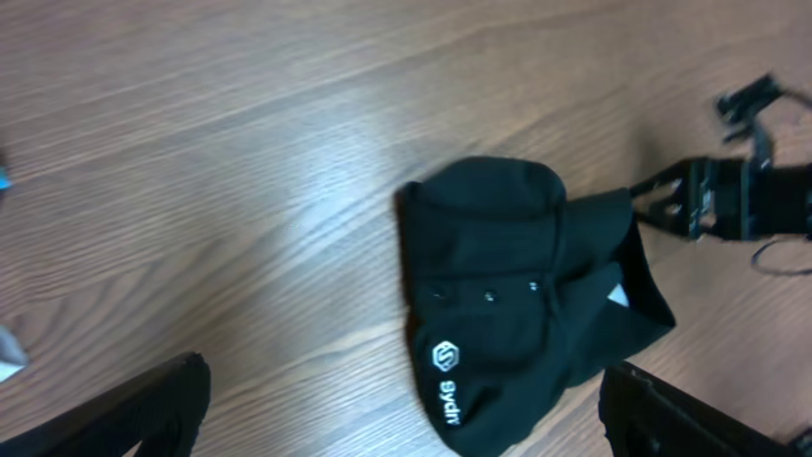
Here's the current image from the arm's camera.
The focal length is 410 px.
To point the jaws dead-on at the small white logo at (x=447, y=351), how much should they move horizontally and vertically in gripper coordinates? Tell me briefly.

Go 0.034 metres to the right and 0.176 metres down.

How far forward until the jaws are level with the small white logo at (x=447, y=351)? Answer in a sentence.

In the gripper's forward direction, the gap from the tips to the small white logo at (x=447, y=351) measures 0.200 metres.

